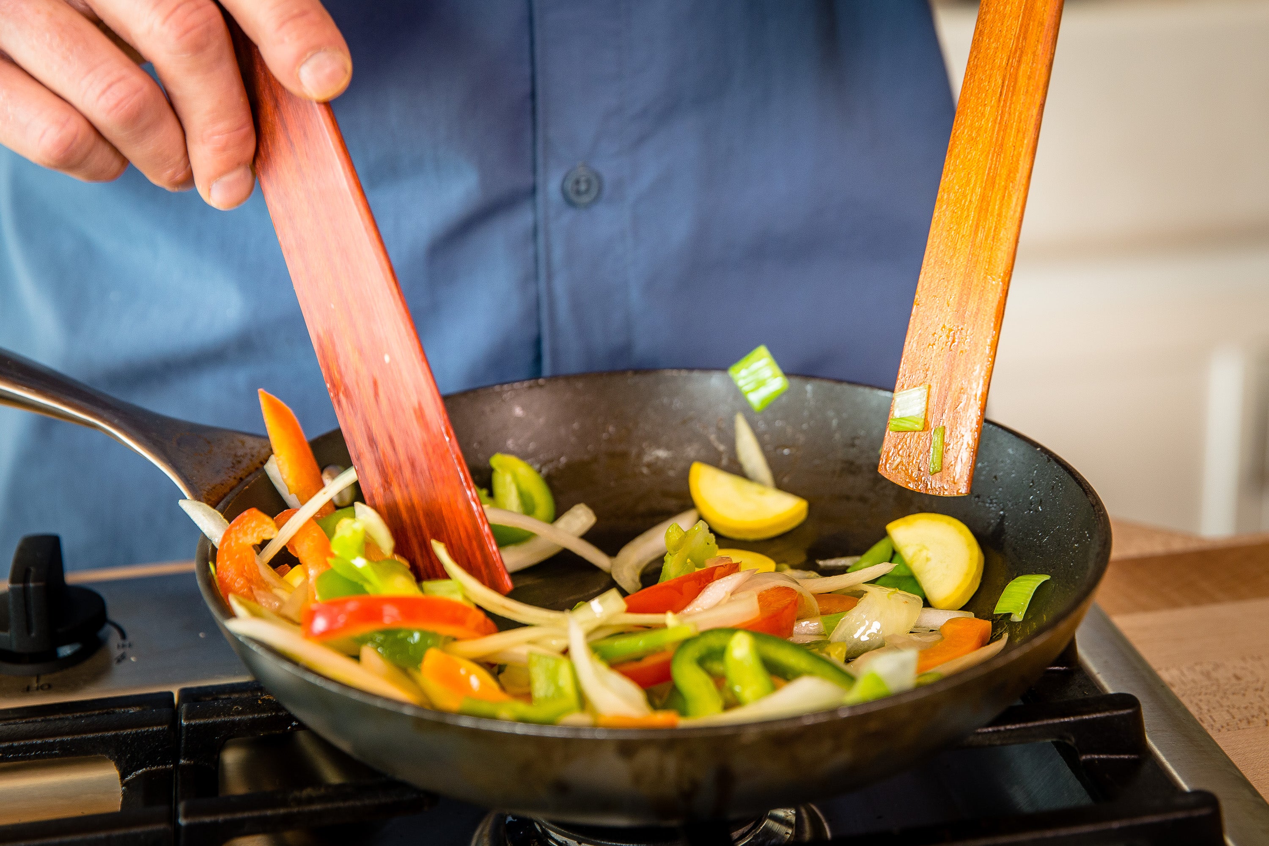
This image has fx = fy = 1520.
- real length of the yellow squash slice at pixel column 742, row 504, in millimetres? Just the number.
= 47
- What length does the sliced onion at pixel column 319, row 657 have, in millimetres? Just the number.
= 61
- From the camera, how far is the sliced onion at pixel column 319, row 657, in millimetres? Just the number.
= 437
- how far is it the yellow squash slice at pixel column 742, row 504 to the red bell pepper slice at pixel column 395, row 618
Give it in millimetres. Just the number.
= 202
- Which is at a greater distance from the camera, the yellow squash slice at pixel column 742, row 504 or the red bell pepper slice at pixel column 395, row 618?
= yellow squash slice
